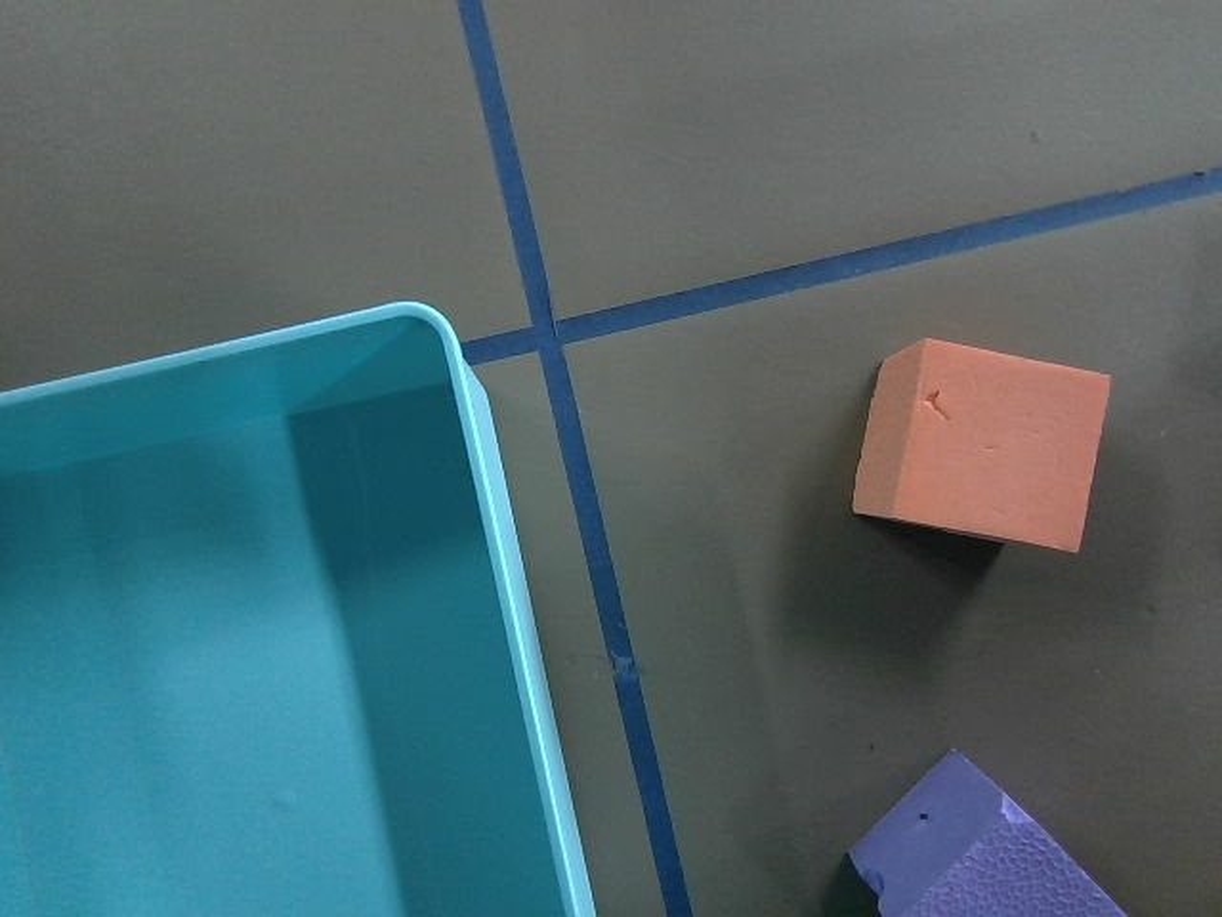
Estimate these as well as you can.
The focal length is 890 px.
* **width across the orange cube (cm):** 8
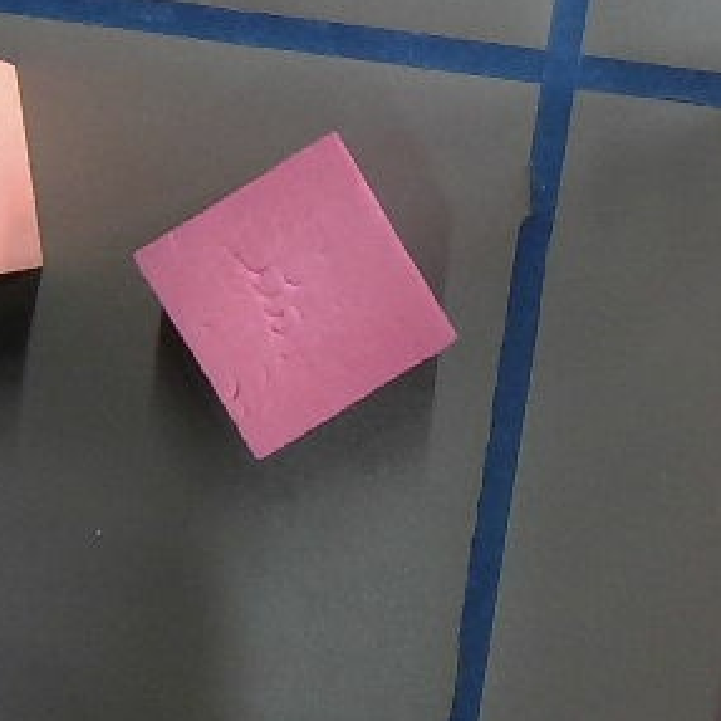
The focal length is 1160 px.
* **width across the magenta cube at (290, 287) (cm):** 6
